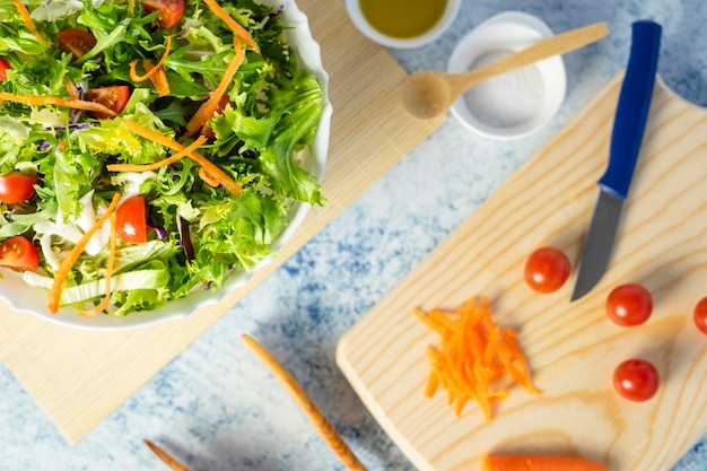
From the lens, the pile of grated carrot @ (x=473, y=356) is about 76.1 centimeters away.
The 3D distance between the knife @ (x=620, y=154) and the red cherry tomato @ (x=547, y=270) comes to 9.1 centimeters.
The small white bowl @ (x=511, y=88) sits 79.0 centimeters from the camera.
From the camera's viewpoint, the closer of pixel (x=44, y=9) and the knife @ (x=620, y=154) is pixel (x=44, y=9).
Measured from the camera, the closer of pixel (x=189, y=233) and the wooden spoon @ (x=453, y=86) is pixel (x=189, y=233).
